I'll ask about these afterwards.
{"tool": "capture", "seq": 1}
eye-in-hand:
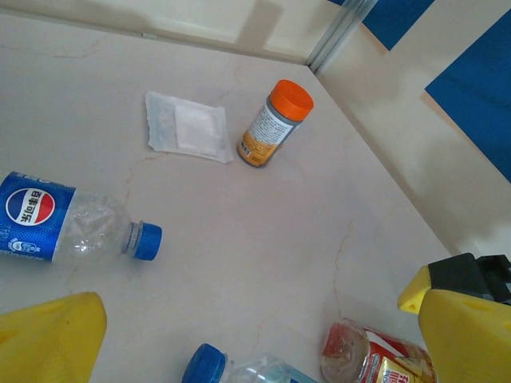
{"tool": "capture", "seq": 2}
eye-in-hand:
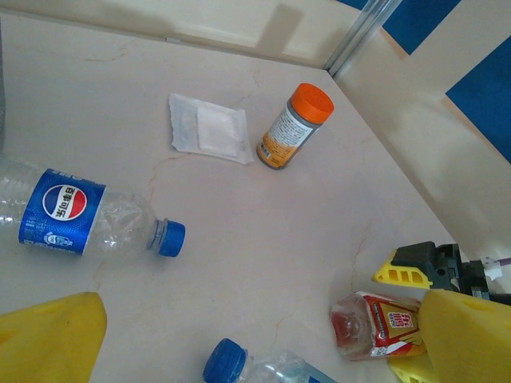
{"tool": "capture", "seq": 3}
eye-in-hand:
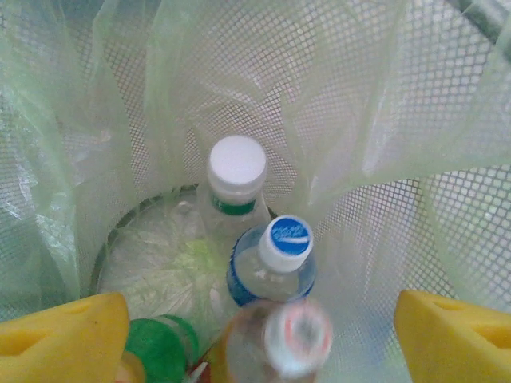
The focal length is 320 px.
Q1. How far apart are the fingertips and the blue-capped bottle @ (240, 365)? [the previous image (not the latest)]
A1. Straight-line range from the fingertips to the blue-capped bottle @ (240, 365): 15.5 cm.

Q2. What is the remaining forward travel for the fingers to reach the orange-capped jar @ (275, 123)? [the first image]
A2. Measured along the approach axis, the fingertips are short of the orange-capped jar @ (275, 123) by 29.6 cm.

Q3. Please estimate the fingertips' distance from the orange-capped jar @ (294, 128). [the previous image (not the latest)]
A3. The distance from the fingertips to the orange-capped jar @ (294, 128) is 30.5 cm.

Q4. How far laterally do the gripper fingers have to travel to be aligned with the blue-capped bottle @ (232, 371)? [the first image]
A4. Measured left/right from the fingertips, the blue-capped bottle @ (232, 371) sits 1.9 cm left.

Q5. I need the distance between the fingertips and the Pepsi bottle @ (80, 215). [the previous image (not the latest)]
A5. The Euclidean distance from the gripper fingertips to the Pepsi bottle @ (80, 215) is 17.7 cm.

